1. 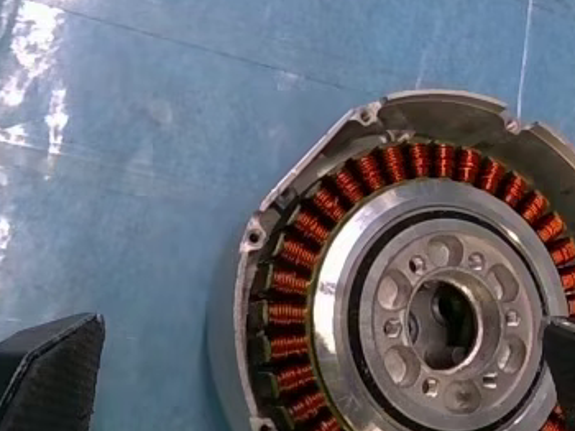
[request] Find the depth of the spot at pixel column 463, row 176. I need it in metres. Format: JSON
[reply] {"result_m": 0.144}
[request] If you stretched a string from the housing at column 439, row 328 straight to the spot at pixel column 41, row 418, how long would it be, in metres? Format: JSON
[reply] {"result_m": 0.089}
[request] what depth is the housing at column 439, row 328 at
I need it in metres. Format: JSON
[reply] {"result_m": 0.138}
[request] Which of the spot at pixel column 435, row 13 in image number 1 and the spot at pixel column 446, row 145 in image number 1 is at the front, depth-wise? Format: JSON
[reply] {"result": "spot at pixel column 446, row 145 in image number 1"}
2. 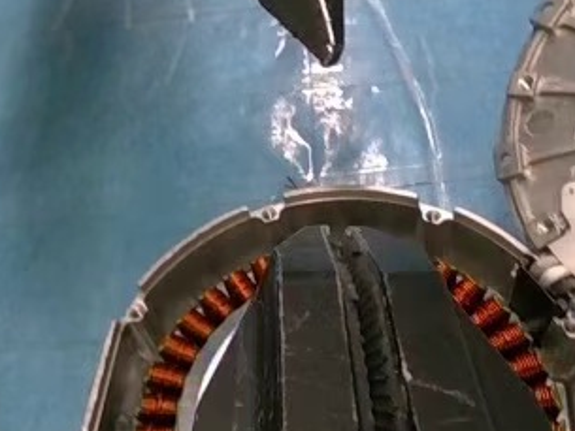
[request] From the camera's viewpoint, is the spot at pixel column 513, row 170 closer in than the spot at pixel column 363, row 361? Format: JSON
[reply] {"result": false}
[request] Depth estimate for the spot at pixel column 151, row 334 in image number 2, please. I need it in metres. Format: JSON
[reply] {"result_m": 0.149}
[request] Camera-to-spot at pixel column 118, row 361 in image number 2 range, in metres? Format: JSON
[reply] {"result_m": 0.143}
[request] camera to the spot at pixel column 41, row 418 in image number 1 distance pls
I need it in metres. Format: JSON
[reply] {"result_m": 0.072}
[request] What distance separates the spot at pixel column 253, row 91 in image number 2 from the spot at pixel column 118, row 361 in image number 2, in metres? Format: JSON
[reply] {"result_m": 0.104}
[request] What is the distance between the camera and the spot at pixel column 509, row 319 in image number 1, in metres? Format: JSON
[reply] {"result_m": 0.142}
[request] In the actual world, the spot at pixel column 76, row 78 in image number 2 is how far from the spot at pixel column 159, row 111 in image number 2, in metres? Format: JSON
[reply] {"result_m": 0.034}
